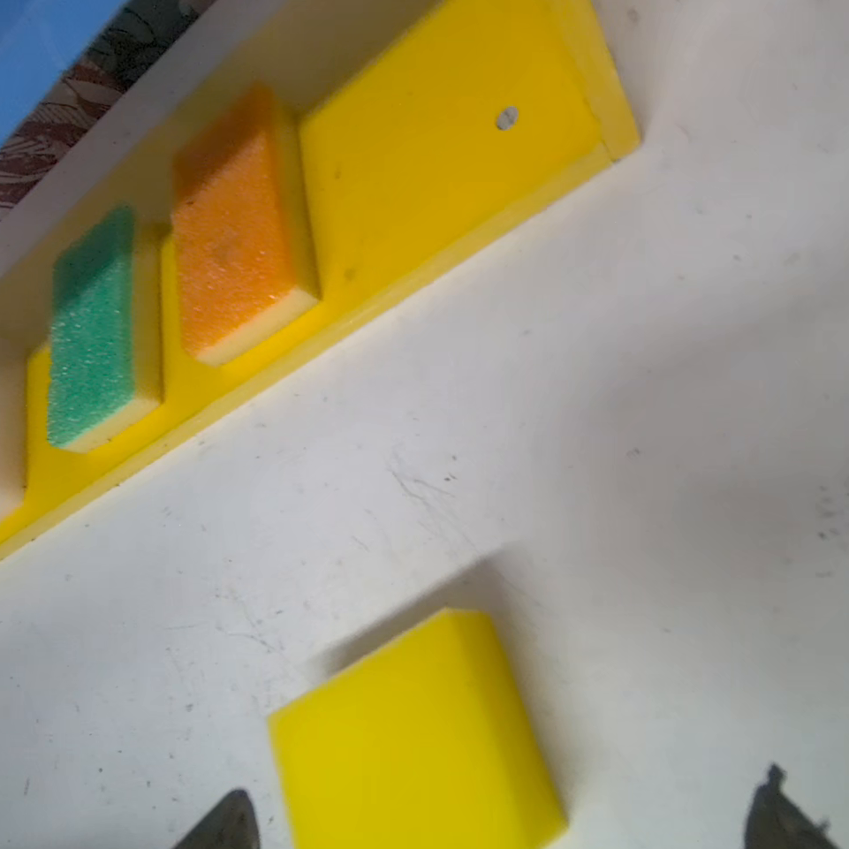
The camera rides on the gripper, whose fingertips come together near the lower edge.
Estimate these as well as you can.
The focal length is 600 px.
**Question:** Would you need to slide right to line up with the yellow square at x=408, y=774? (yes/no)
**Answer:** No.

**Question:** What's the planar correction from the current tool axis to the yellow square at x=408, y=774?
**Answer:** The sideways and vertical offset from the gripper's axis to the yellow square at x=408, y=774 is 2.8 centimetres to the left and 7.4 centimetres down.

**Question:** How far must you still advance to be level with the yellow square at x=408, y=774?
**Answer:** The yellow square at x=408, y=774 lies ahead of the gripper tips, along the gripper axis, by 6.7 centimetres.

